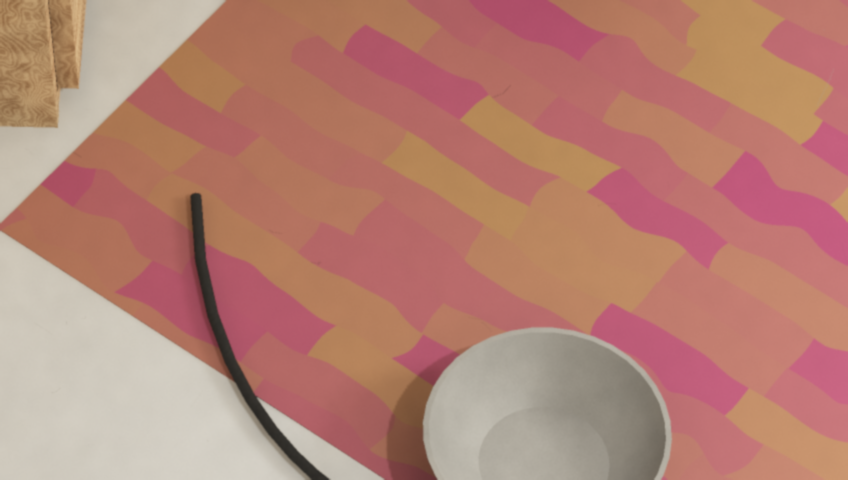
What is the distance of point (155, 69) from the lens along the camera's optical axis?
189.1cm

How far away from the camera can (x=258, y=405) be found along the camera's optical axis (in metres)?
1.752

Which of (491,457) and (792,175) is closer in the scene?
(491,457)

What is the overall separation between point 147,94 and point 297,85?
8.6cm

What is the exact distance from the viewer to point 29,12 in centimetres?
178.0

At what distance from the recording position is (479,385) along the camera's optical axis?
1748 millimetres

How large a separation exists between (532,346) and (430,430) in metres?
0.080

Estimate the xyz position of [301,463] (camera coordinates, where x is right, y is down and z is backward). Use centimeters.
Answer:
(-6.5, 11.8, -173.2)

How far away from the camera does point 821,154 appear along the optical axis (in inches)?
73.52

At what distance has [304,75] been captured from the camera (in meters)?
1.890

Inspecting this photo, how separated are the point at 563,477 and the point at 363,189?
0.715 ft

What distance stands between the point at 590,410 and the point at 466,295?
0.103 meters

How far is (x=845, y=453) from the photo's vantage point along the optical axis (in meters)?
1.752

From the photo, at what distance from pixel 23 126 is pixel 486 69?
0.268 meters

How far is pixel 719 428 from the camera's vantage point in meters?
1.759

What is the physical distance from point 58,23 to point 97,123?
0.249ft

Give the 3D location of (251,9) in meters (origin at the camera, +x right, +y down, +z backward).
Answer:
(-0.101, -0.135, -1.917)

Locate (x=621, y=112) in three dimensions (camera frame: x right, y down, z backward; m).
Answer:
(0.113, -0.073, -1.881)

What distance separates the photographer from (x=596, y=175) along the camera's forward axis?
6.084 feet
